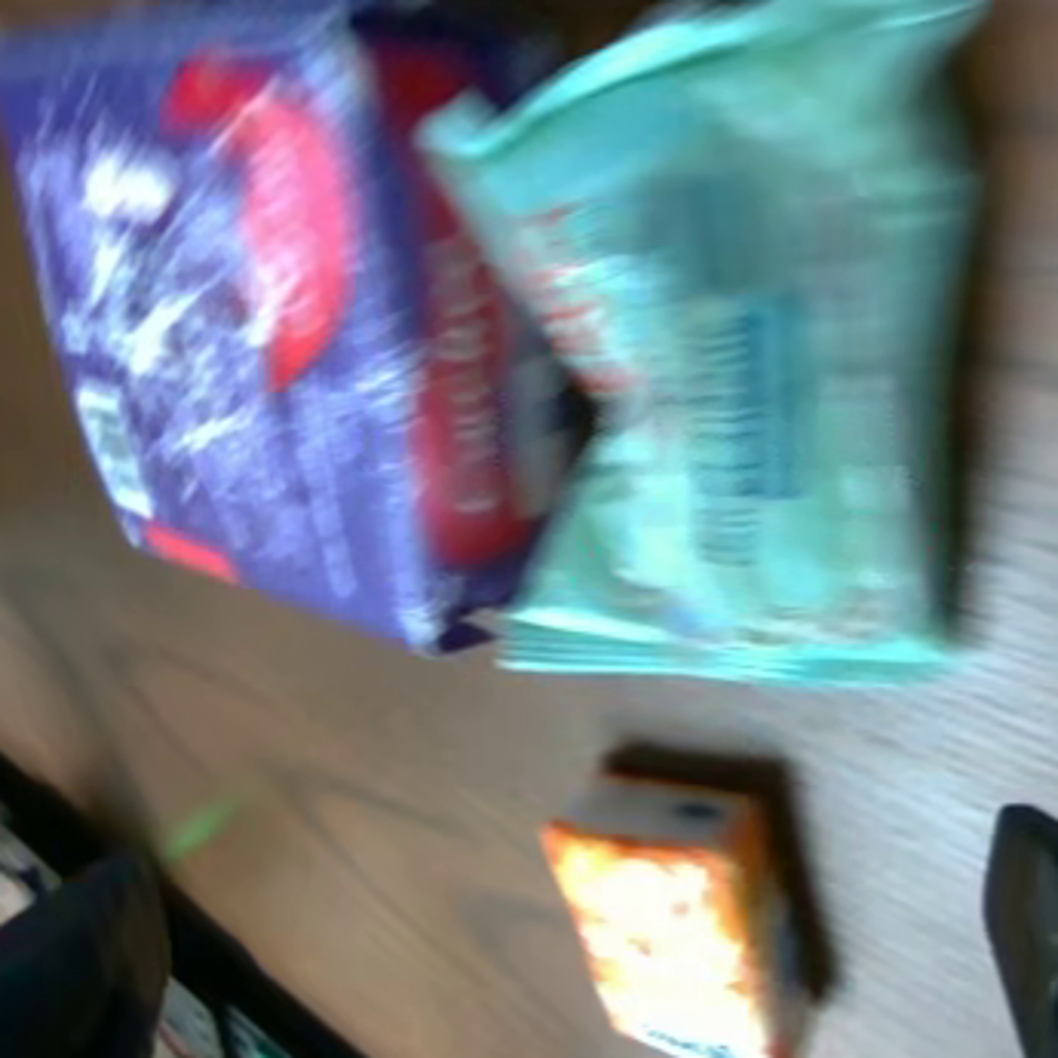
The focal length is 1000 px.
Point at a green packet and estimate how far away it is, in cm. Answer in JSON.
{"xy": [713, 194], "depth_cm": 13.9}
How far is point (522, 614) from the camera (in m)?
0.19
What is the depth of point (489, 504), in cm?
19.6
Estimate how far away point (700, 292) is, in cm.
14.1
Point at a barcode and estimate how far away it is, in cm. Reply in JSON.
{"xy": [99, 403], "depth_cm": 23.1}
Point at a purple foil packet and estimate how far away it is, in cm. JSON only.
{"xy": [317, 381], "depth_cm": 18.2}
